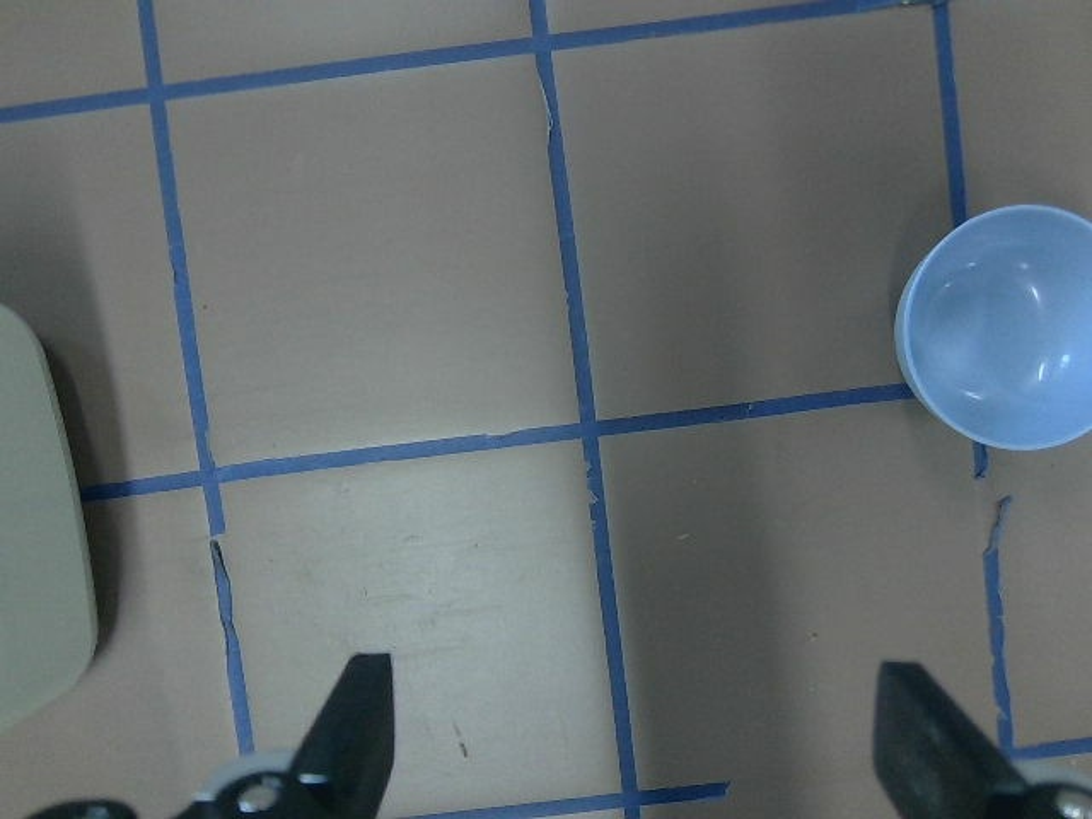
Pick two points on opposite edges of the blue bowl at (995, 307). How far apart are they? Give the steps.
Actual size ≈ 13.2 cm
Edges: (993, 210), (993, 446)
Size in pixels = 446 - 210 = 236 px
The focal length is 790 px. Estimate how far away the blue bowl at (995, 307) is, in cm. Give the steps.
Depth = focal length · actual size / size in pixels = 790 · 13.2 / 236 = 44.2 cm
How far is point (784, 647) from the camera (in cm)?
50.3
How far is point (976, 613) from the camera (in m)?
0.500
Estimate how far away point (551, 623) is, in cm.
50.5
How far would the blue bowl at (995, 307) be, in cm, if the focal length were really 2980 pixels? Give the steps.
Depth = focal length · actual size / size in pixels = 2980 · 13.2 / 236 = 166.7 cm
